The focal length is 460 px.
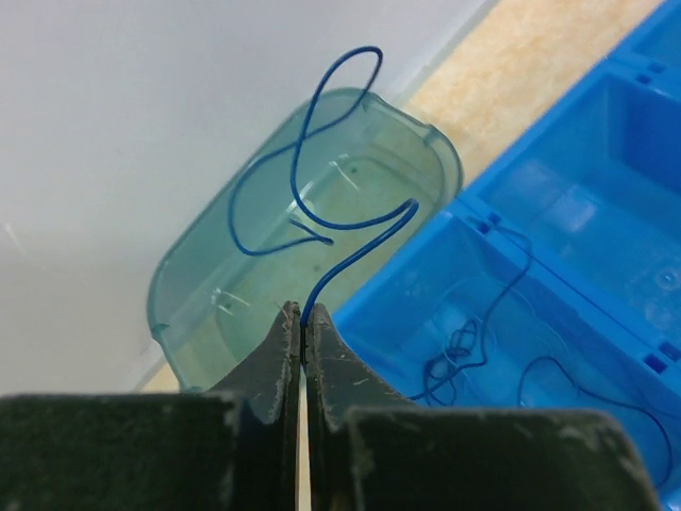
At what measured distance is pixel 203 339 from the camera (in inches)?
22.45

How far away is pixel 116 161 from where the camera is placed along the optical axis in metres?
0.448

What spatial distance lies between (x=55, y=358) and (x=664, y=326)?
0.623m

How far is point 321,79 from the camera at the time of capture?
543 mm

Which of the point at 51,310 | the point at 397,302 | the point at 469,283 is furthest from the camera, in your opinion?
the point at 51,310

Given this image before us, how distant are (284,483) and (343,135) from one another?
20.98 inches

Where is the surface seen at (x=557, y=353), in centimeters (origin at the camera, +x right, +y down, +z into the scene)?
(17.9, 8.2, 39.5)

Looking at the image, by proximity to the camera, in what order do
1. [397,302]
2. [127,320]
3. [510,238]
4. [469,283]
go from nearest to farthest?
[510,238]
[397,302]
[469,283]
[127,320]

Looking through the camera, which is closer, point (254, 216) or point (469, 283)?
point (469, 283)

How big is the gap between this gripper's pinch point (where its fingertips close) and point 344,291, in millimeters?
368

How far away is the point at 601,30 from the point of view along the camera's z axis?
502 millimetres

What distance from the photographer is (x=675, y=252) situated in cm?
38.9

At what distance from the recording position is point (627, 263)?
40.1 centimetres

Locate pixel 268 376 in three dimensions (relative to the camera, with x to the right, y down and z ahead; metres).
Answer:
(-0.014, 0.024, 0.090)

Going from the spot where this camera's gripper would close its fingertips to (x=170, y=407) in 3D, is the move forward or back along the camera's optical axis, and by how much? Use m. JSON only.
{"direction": "back", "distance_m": 0.115}

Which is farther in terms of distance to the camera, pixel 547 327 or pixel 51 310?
pixel 51 310

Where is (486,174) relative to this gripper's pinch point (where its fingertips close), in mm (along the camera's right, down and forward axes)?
(125, -83, 219)

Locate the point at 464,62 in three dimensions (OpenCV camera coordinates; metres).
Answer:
(0.150, -0.235, 0.571)

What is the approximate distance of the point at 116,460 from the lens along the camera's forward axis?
1.23 inches

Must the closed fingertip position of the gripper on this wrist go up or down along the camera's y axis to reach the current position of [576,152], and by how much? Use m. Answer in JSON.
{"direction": "up", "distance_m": 0.107}

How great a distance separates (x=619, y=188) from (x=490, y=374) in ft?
0.664

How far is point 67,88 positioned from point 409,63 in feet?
1.324

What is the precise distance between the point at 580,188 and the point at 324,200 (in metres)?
0.281

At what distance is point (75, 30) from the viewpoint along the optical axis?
363 mm

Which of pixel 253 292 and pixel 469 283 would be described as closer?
pixel 469 283

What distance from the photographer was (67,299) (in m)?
0.500

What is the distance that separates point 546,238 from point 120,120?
1.370 feet
